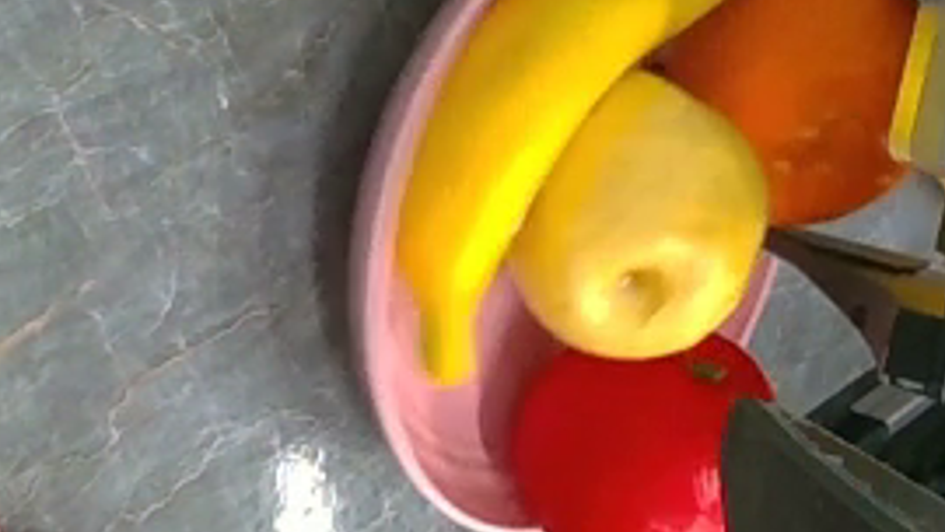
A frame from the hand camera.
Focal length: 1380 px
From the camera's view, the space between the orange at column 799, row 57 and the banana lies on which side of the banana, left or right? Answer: right
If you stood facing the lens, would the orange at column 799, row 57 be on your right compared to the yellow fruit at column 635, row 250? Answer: no
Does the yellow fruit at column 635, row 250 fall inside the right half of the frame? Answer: yes
